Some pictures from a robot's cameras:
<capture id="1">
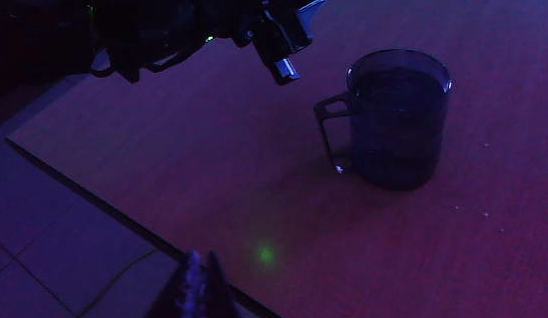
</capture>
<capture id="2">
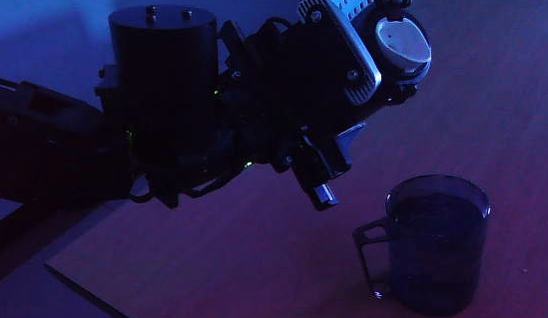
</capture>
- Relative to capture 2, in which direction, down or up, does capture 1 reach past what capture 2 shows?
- Down
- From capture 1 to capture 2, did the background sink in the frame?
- Yes
